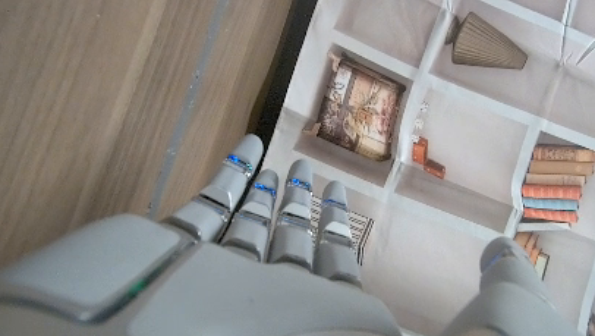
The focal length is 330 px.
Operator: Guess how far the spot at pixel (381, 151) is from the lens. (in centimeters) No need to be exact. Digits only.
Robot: 47
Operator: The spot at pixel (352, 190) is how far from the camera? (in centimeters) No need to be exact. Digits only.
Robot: 48
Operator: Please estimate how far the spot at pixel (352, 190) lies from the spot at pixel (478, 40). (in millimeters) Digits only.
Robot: 301
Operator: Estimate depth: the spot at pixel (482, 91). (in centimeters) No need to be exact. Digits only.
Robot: 49
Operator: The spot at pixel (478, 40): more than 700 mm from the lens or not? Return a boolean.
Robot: False
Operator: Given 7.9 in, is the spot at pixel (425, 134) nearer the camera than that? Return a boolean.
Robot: False
